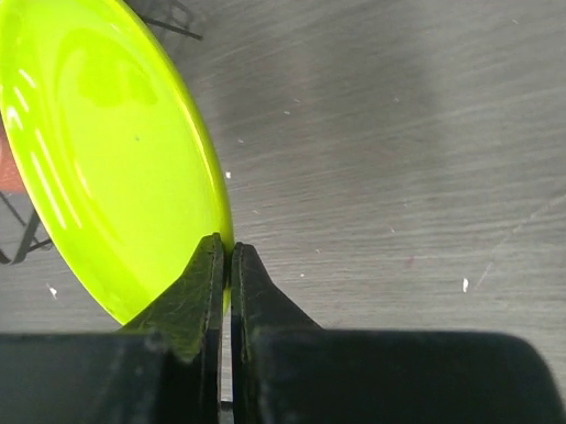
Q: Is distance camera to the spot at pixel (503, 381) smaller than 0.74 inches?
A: No
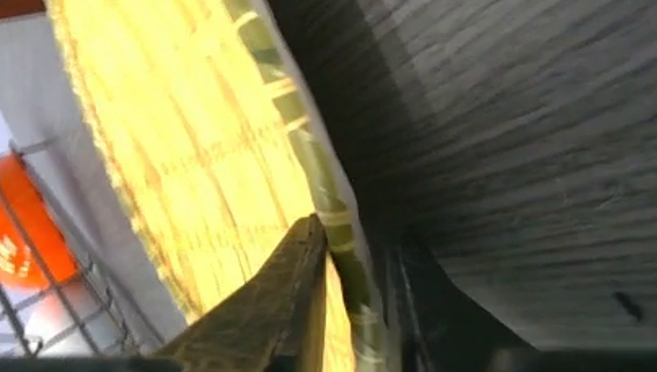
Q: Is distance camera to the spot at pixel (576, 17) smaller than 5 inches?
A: Yes
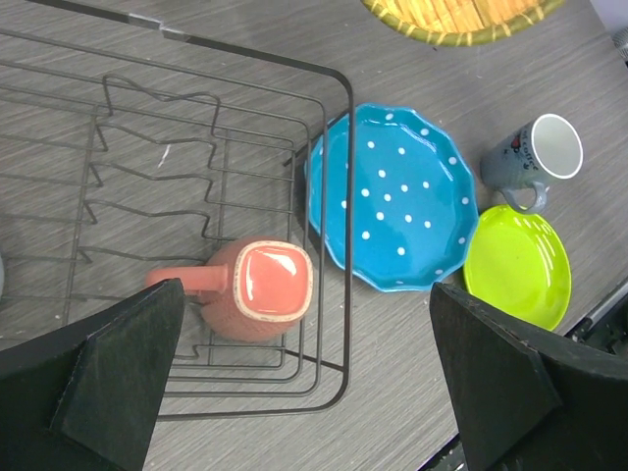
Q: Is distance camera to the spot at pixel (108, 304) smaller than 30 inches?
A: Yes
